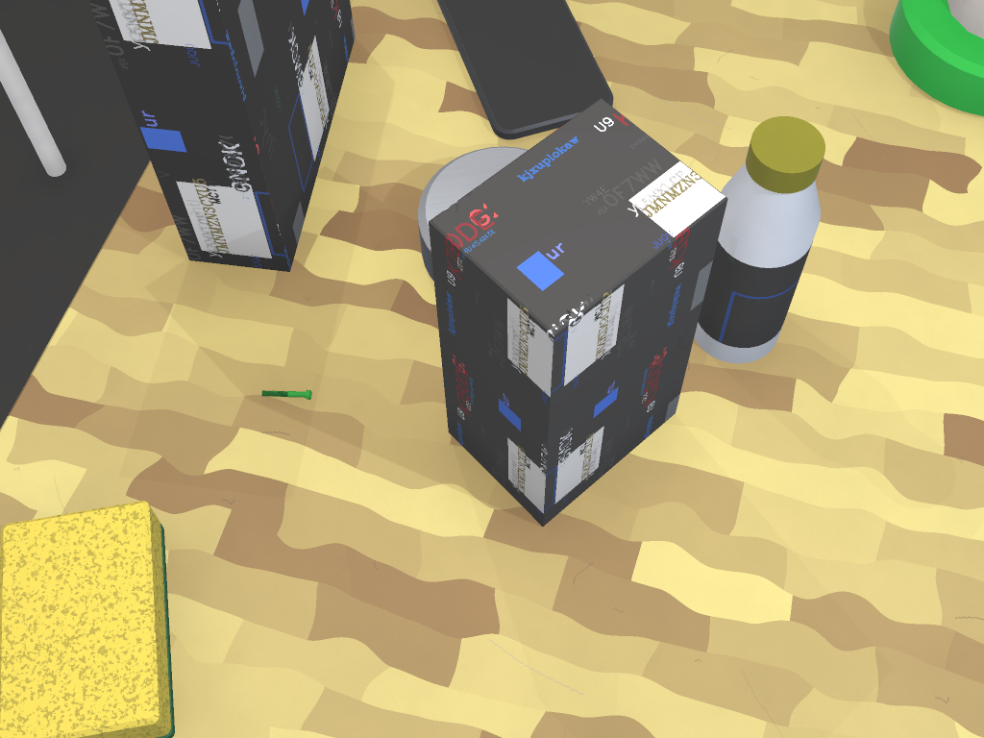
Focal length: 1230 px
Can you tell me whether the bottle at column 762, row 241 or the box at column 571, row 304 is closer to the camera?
the box
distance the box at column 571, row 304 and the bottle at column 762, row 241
5.3 inches
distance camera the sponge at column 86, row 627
20.2 inches
